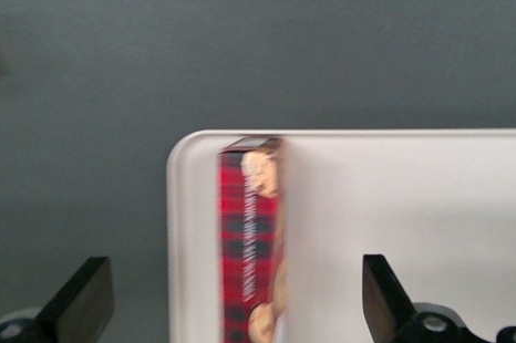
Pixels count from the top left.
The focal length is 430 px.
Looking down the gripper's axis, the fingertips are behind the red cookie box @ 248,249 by 10.5 centimetres.
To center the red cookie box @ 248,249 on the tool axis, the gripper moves 0.2 centimetres right and 4.9 centimetres down.
